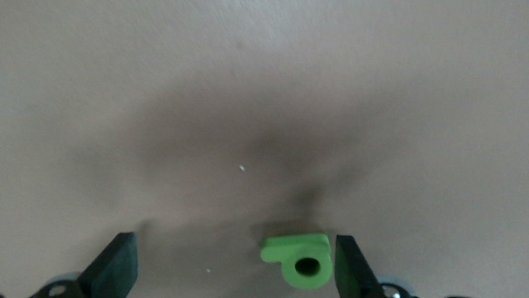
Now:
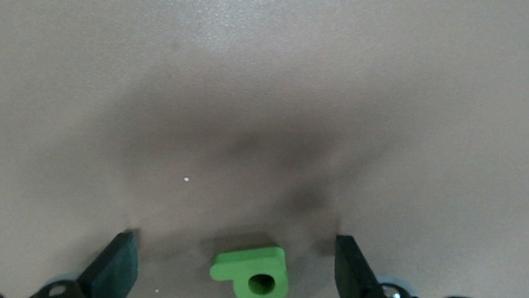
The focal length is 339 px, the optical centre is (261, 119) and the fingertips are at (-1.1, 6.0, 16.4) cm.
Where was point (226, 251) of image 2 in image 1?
[274, 235]
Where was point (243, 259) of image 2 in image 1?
[290, 243]
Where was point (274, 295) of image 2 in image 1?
[319, 278]
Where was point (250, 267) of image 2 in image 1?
[297, 251]
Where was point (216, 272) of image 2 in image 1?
[266, 254]
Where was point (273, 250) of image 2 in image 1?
[318, 236]
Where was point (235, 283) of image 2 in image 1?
[282, 265]
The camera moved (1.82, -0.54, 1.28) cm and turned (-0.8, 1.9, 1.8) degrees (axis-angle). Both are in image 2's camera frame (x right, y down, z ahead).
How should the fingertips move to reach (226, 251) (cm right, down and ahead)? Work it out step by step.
In image 1: (274, 235)
Lens distortion: small
Corrected for the turn = (274, 235) rotated by (0.8, -1.9, -1.8) degrees = (266, 229)
Shift in x = 266 - 226 = 40 px
Pixels from centre = 266 - 261 = 5 px
Depth = (focal length * move right - pixels from centre * move ahead) / shift = (339 * 1.82 - 5 * 1.28) / 40 = (616.98 - 6.4) / 40 = 610.58 / 40 = 15.3 cm
Right of the camera = (x - centre x) * depth / focal length = (226 - 261) * 15.3 / 339 = -1.6 cm
Down from the camera = (y - centre y) * depth / focal length = (251 - 119) * 15.3 / 339 = 6.0 cm
From the fingertips = (right, down, depth) - fingertips = (-1.6, 6.0, 15.3) - (-1.1, 6.0, 16.4) = (-0.5, 0.0, -1.1) cm
Between the fingers? yes
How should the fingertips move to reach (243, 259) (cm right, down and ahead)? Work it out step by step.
In image 1: (290, 243)
Lens distortion: small
Corrected for the turn = (290, 243) rotated by (0.8, -1.9, -1.8) degrees = (282, 237)
Shift in x = 282 - 243 = 39 px
Pixels from centre = 282 - 261 = 21 px
Depth = (focal length * move right - pixels from centre * move ahead) / shift = (339 * 1.82 - 21 * 1.28) / 39 = (616.98 - 26.88) / 39 = 590.1 / 39 = 15.1 cm
Right of the camera = (x - centre x) * depth / focal length = (243 - 261) * 15.1 / 339 = -0.8 cm
Down from the camera = (y - centre y) * depth / focal length = (259 - 119) * 15.1 / 339 = 6.2 cm
From the fingertips = (right, down, depth) - fingertips = (-0.8, 6.2, 15.1) - (-1.1, 6.0, 16.4) = (0.3, 0.2, -1.3) cm
Between the fingers? yes
